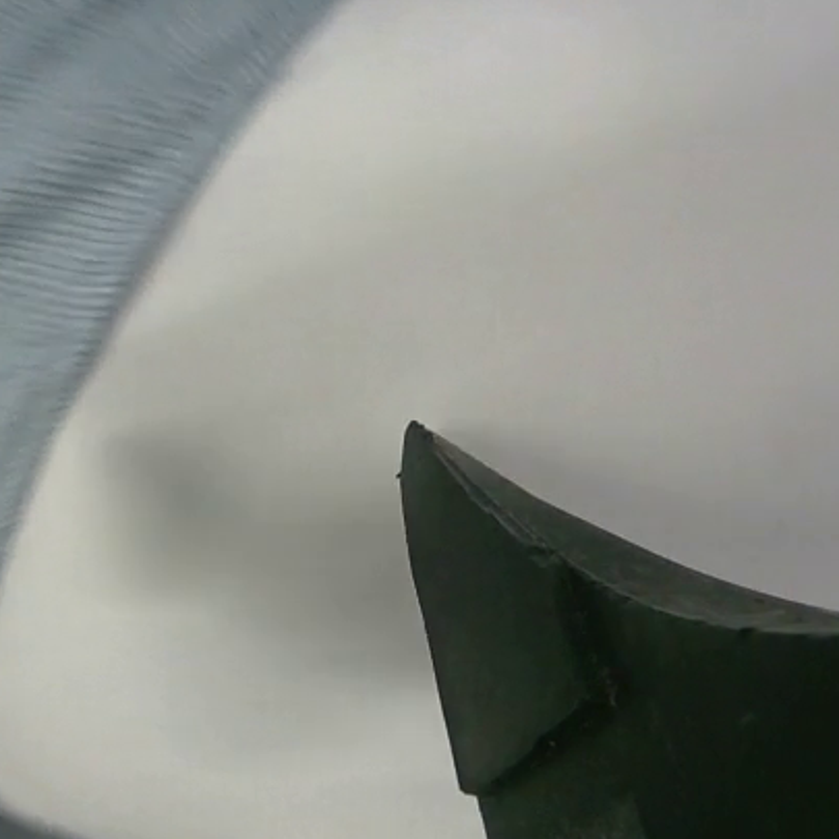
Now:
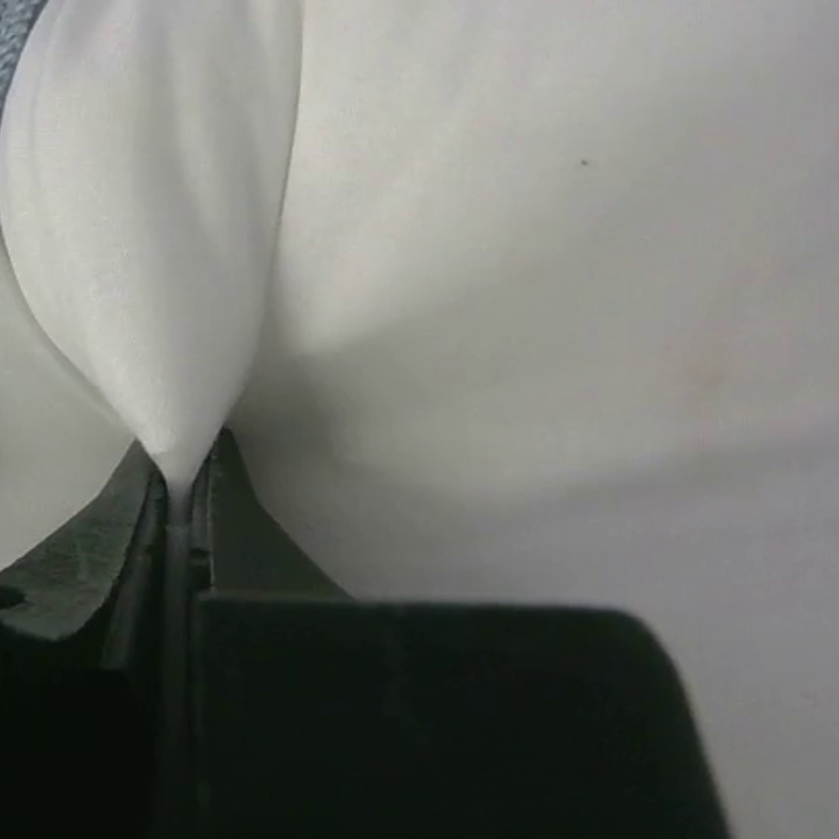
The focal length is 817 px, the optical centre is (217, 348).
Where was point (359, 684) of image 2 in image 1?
on the gripper
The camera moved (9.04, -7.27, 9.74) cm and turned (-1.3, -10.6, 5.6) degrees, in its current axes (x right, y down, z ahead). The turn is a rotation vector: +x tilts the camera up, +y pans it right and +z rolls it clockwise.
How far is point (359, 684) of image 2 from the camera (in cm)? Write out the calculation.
Same point in image 1: it moves with the camera, so can't triangulate
Estimated depth ~ 3.1 cm
